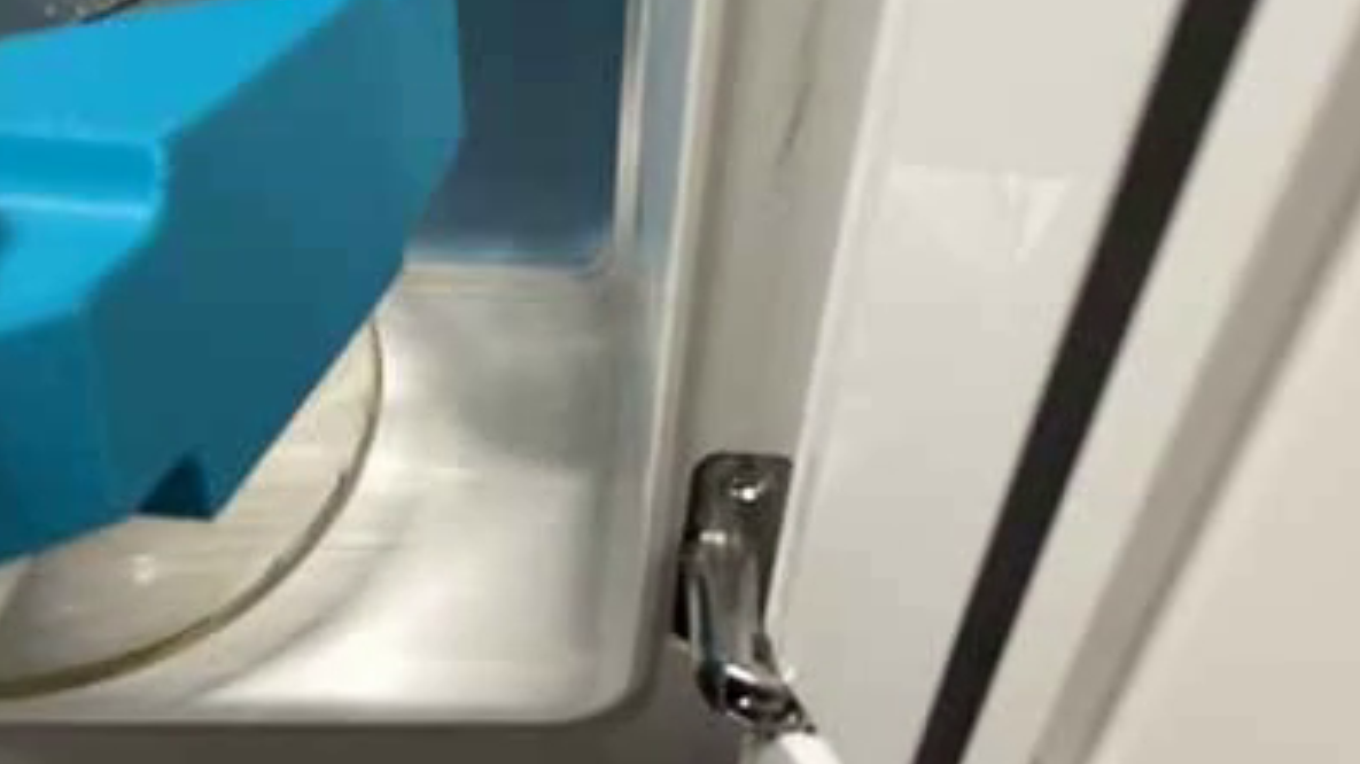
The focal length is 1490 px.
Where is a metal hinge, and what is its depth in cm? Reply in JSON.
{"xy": [738, 493], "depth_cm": 16.3}
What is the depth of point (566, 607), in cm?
20.2
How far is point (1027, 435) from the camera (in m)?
0.109
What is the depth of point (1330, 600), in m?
0.093
